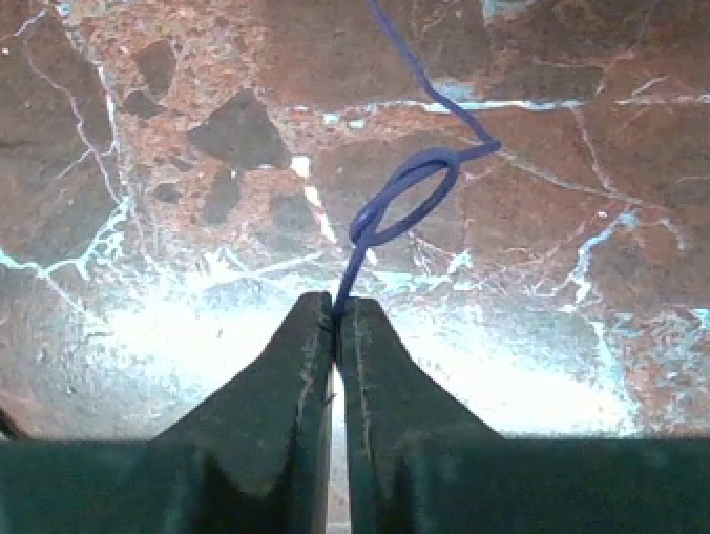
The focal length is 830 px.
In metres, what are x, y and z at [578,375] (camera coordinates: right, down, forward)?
(0.064, 0.031, 0.240)

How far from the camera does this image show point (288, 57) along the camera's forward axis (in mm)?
232

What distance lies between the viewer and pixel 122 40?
242 millimetres

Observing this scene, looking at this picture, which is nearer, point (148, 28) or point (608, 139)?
point (608, 139)

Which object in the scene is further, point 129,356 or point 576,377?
point 129,356

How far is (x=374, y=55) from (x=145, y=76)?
0.071 meters

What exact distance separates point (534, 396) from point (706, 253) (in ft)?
0.209

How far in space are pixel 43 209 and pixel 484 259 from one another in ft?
0.468

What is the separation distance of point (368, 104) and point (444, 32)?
0.029 metres

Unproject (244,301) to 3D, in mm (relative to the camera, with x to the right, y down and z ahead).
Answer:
(-35, 11, 259)

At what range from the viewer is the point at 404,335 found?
250mm

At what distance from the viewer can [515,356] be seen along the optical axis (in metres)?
0.243

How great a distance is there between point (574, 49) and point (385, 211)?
6.8 centimetres

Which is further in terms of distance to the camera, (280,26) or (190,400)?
(190,400)

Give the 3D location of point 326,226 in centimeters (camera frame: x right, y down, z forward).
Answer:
(-0.8, -1.2, 24.5)

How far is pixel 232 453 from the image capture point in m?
0.078

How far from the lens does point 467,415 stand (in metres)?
0.090

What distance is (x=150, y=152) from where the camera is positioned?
251 millimetres

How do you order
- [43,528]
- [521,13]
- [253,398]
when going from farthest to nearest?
1. [521,13]
2. [253,398]
3. [43,528]

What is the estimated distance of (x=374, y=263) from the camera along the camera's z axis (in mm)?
245

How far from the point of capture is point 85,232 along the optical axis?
0.265 m

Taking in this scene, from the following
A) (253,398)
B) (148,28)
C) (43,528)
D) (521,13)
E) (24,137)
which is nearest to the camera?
(43,528)

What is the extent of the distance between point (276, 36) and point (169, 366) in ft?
0.373
